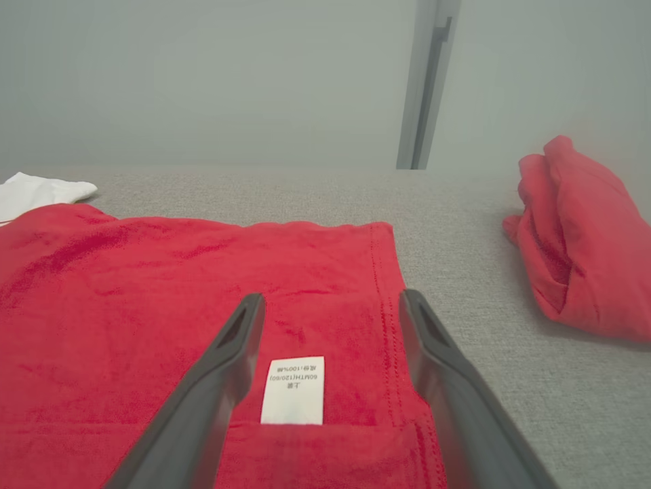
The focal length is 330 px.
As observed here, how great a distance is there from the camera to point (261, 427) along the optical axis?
13.2cm

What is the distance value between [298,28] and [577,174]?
20.09 inches

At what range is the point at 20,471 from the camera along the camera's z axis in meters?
0.116

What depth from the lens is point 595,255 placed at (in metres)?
0.179

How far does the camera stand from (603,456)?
135 mm

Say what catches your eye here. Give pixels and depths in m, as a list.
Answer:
- white label [294,390]: 0.145 m
- hem [384,258]: 0.229 m

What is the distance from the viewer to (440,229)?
0.271 m

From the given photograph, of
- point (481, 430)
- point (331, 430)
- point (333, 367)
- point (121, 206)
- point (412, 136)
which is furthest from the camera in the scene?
point (412, 136)

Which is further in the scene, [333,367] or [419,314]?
[333,367]

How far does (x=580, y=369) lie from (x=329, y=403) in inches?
5.40

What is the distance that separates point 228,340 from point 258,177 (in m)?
0.288

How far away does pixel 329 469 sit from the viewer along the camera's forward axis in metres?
0.120

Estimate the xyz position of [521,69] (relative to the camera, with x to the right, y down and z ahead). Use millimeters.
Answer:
(342, -306, 597)

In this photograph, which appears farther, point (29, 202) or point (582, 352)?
point (29, 202)

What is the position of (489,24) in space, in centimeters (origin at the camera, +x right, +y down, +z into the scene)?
(26.9, -35.9, 56.3)

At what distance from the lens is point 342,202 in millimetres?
308

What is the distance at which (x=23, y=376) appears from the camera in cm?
14.9

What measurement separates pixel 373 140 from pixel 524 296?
51.2cm
